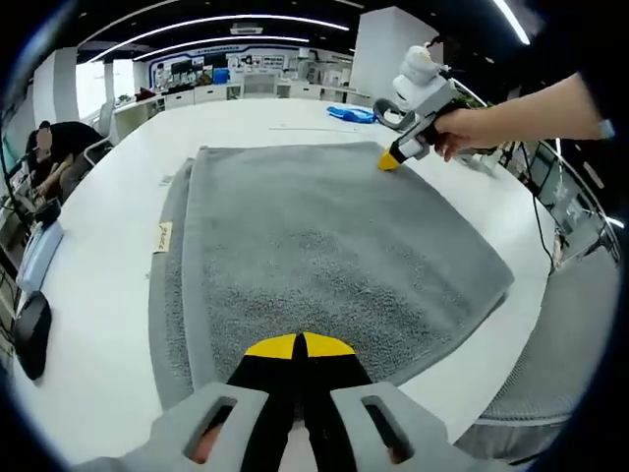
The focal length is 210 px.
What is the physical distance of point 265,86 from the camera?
201.3 cm

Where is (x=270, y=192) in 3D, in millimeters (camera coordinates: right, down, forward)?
(-40, -50, 215)

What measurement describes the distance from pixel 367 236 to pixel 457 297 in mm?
105

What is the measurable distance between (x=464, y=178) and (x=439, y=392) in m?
0.528

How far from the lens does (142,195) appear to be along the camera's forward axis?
0.683ft

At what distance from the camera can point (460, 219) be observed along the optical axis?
0.239m

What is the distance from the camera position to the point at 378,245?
0.180 m

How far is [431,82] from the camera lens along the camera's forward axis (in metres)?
0.160

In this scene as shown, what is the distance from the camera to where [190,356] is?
0.097m

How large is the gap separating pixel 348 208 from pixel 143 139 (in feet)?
1.845

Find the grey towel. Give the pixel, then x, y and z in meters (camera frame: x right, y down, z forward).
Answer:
[314, 256], at (0.005, 0.013, 0.162)

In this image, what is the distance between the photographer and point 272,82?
201.4cm

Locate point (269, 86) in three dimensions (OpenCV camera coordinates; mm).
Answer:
(-470, -1882, 2031)

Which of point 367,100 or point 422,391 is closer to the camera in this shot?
point 422,391

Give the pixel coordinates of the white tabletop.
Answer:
(109,285)

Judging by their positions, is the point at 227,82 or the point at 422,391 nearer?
the point at 422,391

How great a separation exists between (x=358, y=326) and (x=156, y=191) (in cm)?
27.7

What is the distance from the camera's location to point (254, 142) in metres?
0.355

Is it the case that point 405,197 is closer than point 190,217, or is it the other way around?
point 190,217
